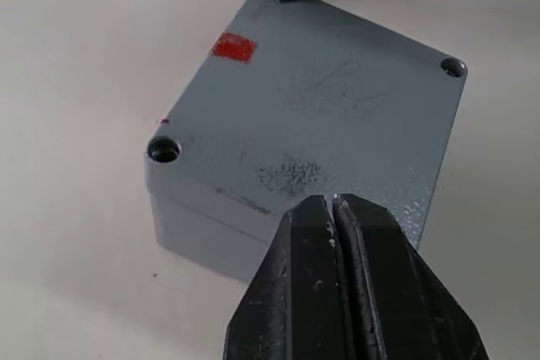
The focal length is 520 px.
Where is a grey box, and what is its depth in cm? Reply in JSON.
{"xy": [311, 100], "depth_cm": 14.4}
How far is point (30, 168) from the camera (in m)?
0.180
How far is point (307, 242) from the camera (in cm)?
7.4
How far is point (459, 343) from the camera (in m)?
0.063
